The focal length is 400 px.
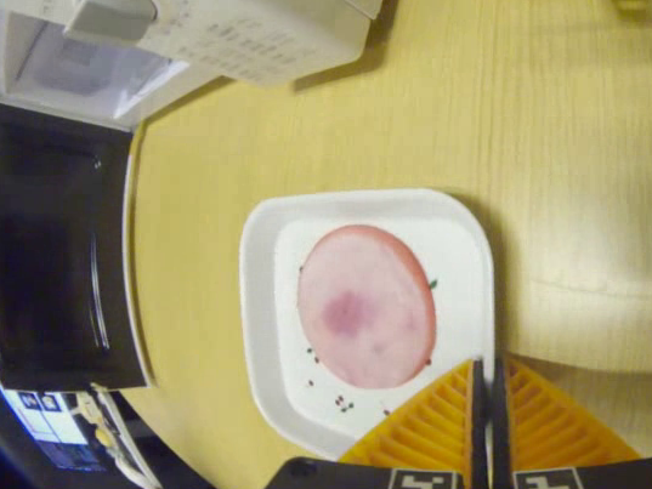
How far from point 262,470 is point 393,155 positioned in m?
0.324

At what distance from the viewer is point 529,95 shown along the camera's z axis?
13.8 cm

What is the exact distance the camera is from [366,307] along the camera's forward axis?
0.184m

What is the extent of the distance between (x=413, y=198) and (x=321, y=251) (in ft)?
0.219

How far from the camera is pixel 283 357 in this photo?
9.42 inches

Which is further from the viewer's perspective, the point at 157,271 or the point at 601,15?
the point at 157,271

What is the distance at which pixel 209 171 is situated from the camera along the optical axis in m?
0.308

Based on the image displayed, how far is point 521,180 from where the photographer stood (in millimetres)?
142

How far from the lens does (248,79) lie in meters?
0.219

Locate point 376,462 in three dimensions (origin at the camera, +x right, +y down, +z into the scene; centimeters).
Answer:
(0.7, 6.4, 8.7)

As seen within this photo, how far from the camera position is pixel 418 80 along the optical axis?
0.179 m

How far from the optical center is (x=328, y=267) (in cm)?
19.9

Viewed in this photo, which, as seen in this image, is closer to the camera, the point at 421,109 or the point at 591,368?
the point at 591,368

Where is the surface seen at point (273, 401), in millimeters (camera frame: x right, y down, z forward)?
(-41, 112, 235)

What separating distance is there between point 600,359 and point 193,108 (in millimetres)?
382

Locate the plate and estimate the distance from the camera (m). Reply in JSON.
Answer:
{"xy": [277, 252], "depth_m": 0.238}

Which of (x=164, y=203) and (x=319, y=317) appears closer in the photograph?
(x=319, y=317)

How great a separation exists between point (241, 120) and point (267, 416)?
0.756ft
